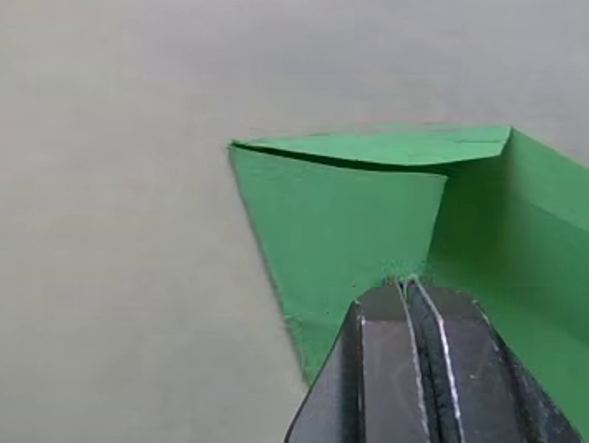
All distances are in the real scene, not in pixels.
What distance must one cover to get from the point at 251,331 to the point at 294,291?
0.041 ft

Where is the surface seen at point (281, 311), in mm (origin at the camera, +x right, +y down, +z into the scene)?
(-3, 19, 137)

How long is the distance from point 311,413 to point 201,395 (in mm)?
62

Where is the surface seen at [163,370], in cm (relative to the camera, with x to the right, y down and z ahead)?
(-2.5, 2.9, 12.6)

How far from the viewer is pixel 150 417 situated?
12.1cm

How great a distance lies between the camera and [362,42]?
205 millimetres

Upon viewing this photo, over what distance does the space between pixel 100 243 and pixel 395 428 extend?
9.6 cm

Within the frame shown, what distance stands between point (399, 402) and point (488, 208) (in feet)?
0.374

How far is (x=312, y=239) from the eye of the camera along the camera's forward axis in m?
0.146

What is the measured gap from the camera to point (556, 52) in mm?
230

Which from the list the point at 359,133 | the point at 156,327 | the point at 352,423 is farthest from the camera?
the point at 359,133

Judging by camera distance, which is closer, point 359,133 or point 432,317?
point 432,317

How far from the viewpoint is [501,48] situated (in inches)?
8.77

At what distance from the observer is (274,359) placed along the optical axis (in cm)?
13.0

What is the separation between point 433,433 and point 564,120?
0.168m

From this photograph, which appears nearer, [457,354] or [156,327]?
[457,354]

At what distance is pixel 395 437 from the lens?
2.36 inches

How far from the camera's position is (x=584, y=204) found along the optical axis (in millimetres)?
182

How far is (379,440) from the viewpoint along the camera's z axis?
60 mm

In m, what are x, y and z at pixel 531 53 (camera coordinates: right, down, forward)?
(0.083, -0.059, 0.225)

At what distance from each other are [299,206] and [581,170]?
9.5 cm

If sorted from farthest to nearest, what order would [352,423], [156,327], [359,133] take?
[359,133] > [156,327] > [352,423]

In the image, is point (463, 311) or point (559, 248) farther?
point (559, 248)
